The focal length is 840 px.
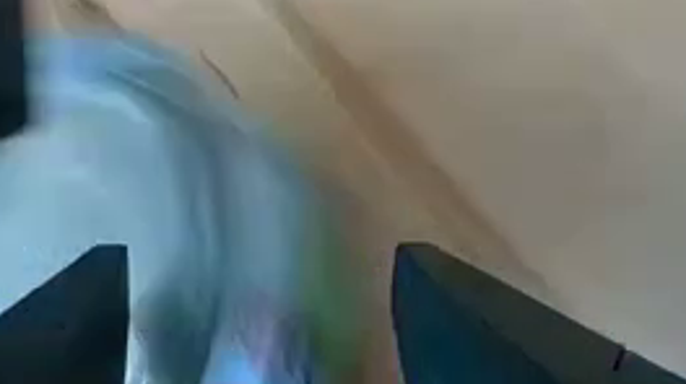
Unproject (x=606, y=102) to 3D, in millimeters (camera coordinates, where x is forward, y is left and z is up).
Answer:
(143, -41, 15)

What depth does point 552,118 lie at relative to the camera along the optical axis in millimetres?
146

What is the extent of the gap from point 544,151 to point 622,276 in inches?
0.95

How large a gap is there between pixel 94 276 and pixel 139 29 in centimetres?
11.8

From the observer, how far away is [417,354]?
0.101 meters

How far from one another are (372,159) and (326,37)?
3.2 centimetres

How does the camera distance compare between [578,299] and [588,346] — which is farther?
[578,299]

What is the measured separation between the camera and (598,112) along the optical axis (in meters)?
0.143

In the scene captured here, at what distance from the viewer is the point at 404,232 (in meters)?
0.147

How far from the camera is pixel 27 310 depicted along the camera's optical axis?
0.080m

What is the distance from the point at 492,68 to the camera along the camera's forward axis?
154 mm

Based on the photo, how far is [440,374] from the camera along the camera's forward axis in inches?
3.73

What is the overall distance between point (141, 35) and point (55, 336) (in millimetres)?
132

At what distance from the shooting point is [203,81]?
181 millimetres

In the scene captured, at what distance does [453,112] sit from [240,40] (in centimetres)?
5.4

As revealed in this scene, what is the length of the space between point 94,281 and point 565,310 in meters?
0.073

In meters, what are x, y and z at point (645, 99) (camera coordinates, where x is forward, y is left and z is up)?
(0.141, -0.046, 0.015)

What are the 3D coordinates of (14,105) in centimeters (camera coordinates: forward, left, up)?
(8.0, 3.3, 0.9)

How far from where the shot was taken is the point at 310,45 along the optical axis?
0.568ft
